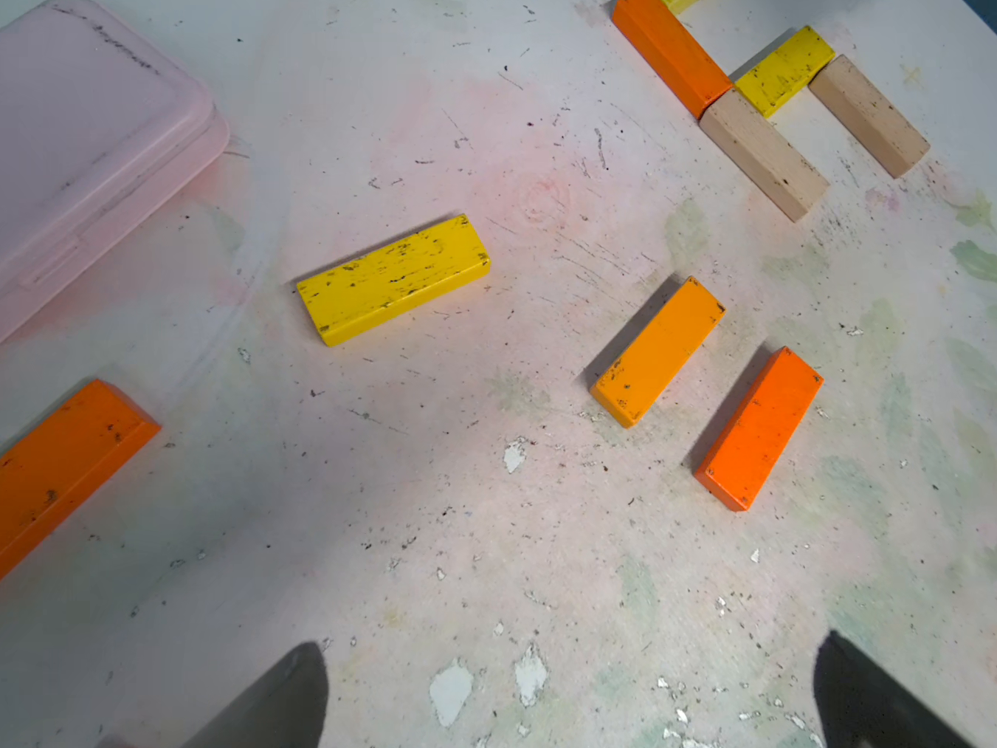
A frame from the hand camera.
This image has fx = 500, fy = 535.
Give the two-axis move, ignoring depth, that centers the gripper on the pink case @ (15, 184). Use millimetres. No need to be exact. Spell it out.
Two hundred twenty-nine millimetres left / fifty-eight millimetres up
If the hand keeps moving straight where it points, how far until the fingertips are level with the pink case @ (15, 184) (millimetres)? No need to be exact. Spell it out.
One hundred fifty-two millimetres
